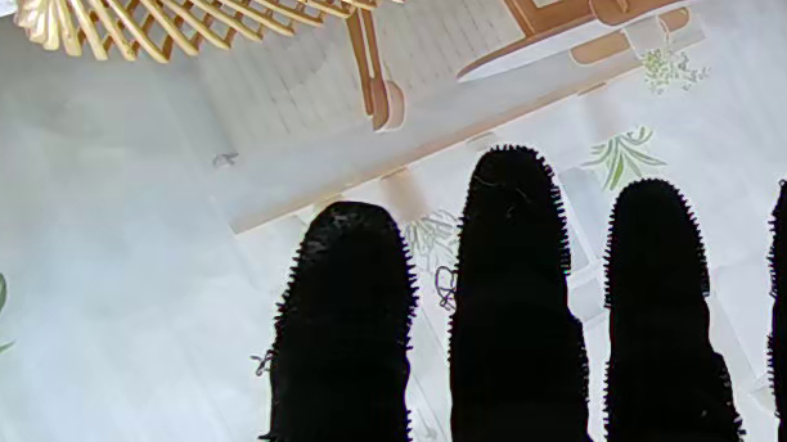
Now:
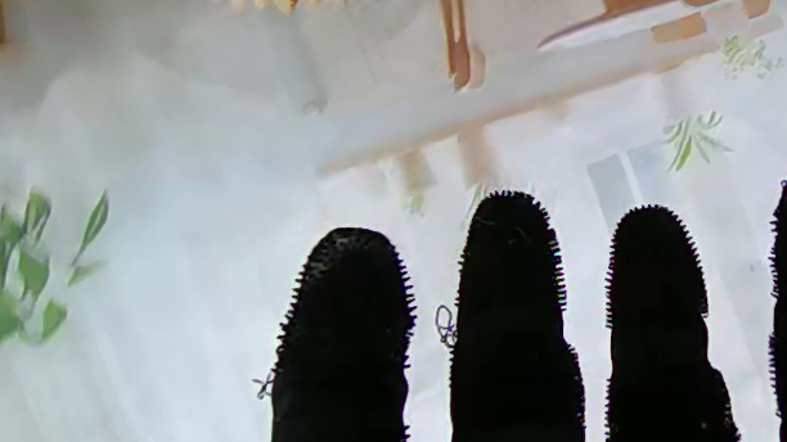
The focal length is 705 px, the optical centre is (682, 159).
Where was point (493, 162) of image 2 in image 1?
[419, 198]
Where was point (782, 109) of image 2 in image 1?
[711, 118]
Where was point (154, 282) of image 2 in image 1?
[63, 361]
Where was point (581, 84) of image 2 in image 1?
[505, 111]
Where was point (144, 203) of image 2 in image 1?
[45, 279]
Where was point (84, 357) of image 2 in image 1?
out of view
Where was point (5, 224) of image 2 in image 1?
out of view
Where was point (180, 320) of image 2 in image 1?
[95, 399]
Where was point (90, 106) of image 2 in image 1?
out of view
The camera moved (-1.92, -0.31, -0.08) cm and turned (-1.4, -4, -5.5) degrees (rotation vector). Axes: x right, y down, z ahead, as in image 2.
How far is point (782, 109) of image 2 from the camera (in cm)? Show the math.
In image 1: (711, 118)
Lens distortion: small
Without the rotation = (711, 118) rotated by (1.4, 4, 5.5) degrees = (765, 106)
Shift in x = 765 - 782 = -17 px
Pixels from centre = 765 - 682 = 83 px
Depth = (focal length · move right - pixels from centre · move ahead) / shift = (705 · (-1.92) - 83 · (-0.08)) / (-17) = (-1353.6 - (-6.64)) / (-17) = -1346.96 / (-17) = 79.2 cm
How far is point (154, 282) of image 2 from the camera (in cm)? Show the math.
In image 1: (63, 361)
Lens distortion: too large to triangulate
Estimated depth ≈ 57.9 cm
